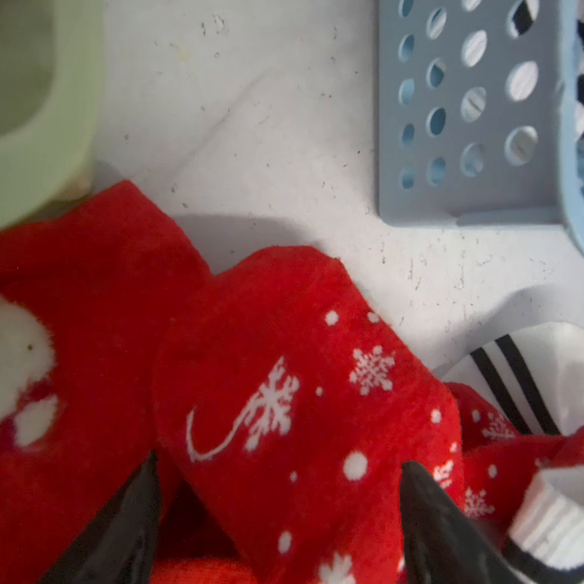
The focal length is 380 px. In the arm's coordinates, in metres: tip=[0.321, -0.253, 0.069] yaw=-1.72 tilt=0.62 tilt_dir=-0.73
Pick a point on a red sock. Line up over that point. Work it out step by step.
Red sock: pixel (279, 393)
Going straight down, the gripper lands at: (278, 473)
Gap right in the picture ~ 0.001 m
Gap up in the picture ~ 0.018 m
Picture right, in the arm's axes = (cos(yaw), sin(yaw)) = (cos(-1.72), sin(-1.72)) = (-0.149, -0.989)
Picture up, in the arm's axes = (-sin(yaw), cos(yaw)) = (0.989, -0.149)
Move = gap right * picture right + gap up * picture up = 0.001 * (-0.149, -0.989) + 0.018 * (0.989, -0.149) = (0.018, -0.004) m
Goal = tip + move = (0.321, -0.253) + (0.018, -0.004) = (0.339, -0.257) m
Length of the move = sqrt(0.018**2 + (-0.004)**2) = 0.018 m
Lined up to begin with (within 0.02 m)? 0.018 < 0.02, so yes
